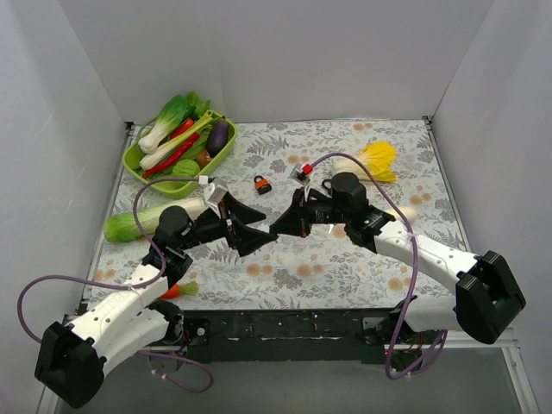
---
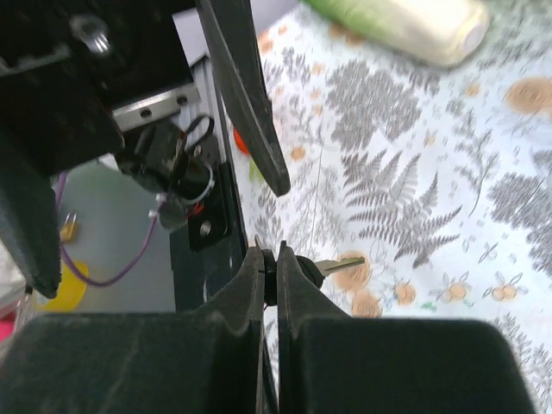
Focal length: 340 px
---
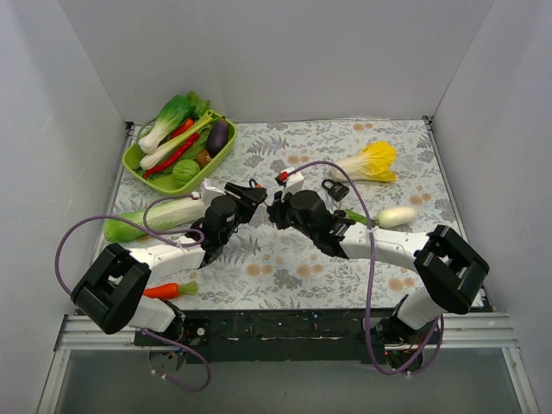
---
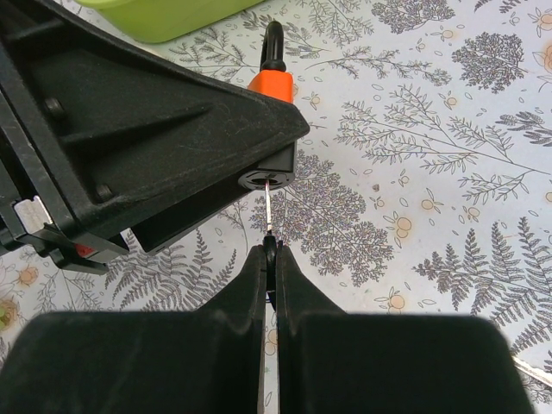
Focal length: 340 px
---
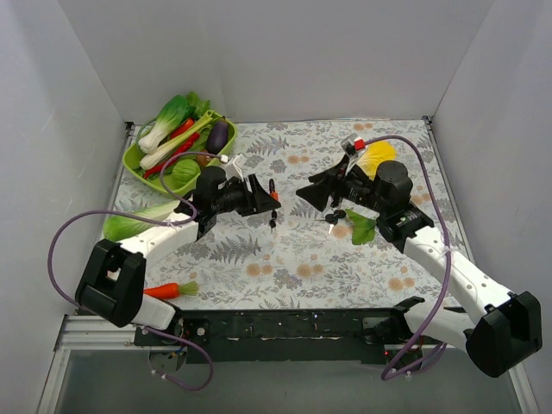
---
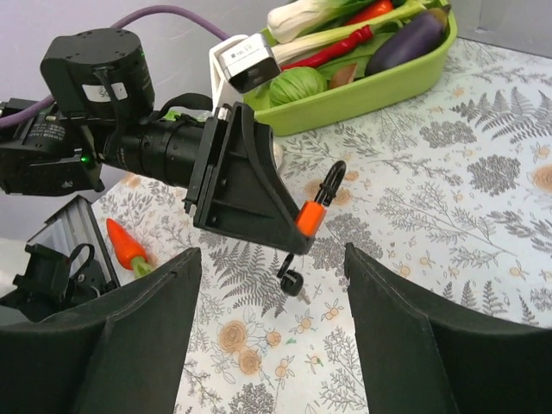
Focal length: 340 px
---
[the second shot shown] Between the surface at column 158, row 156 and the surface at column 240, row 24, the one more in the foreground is the surface at column 240, row 24.
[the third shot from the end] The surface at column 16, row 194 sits 90 millimetres from the camera.
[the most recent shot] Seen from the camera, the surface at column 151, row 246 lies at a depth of 578 millimetres.
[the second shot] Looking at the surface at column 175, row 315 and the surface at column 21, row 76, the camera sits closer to the surface at column 175, row 315.
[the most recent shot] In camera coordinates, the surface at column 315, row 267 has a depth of 440 millimetres.
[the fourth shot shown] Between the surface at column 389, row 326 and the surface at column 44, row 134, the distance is 92 millimetres.
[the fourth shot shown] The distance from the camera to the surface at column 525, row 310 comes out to 231 millimetres.
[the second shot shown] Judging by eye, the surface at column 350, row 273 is 345 millimetres from the camera.
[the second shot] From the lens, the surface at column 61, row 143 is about 159 millimetres away.
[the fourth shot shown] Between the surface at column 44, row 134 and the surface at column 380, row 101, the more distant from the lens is the surface at column 380, row 101.
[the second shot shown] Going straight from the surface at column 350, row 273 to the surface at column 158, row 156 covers 259 millimetres.
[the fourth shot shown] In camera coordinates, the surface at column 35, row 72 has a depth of 101 millimetres.
